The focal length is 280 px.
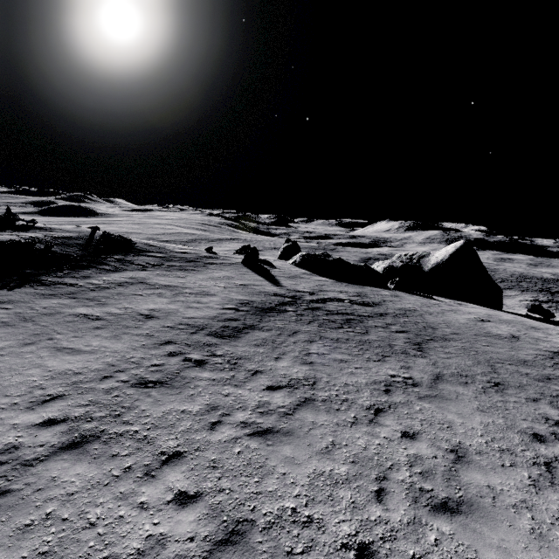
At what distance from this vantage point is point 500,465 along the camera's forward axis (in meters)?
6.91

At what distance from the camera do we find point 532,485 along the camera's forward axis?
6.45 metres

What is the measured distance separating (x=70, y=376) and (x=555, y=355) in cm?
2121

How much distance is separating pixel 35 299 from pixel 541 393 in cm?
2300

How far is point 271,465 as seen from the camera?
6.29 meters

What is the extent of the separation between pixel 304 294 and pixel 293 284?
249 cm

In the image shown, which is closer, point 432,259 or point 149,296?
point 149,296

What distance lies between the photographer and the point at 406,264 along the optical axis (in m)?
33.0

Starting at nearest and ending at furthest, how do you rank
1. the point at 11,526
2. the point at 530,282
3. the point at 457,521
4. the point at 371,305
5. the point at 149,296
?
the point at 11,526 < the point at 457,521 < the point at 149,296 < the point at 371,305 < the point at 530,282

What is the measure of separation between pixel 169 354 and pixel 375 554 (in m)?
8.42

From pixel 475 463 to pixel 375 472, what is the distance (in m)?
2.74

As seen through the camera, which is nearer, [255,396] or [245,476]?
[245,476]

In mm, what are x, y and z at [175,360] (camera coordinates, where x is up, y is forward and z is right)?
(-2949, 10203, -3810)

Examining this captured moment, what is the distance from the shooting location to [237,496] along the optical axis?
5.51m

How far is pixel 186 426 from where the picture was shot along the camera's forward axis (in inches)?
282

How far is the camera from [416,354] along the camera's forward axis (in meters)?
12.6

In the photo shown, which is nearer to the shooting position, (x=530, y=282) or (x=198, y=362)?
(x=198, y=362)

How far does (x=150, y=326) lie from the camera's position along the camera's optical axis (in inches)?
503

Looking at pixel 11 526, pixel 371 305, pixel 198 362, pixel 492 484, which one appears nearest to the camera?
pixel 11 526

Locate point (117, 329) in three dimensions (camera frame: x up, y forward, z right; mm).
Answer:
(-2176, 12109, -7020)

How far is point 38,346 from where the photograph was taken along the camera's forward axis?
10219 mm

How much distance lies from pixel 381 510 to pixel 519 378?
9.69 metres

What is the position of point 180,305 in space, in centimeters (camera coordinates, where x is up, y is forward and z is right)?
(-144, 1565, -555)
